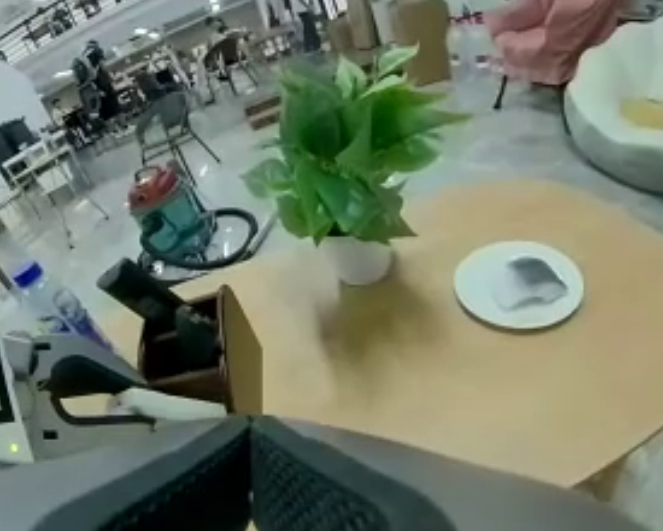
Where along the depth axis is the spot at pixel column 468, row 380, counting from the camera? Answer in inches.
About 14.6 in from the camera.
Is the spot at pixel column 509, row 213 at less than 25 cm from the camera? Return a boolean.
False
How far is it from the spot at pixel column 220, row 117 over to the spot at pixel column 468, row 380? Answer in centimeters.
Best guess: 416.0 cm.
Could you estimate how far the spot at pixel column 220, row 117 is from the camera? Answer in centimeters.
It's about 384.4 cm away.
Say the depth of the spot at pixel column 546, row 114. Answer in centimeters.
I'd estimate 193.7 cm.
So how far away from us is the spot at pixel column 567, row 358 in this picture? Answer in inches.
Looks like 14.0 in.
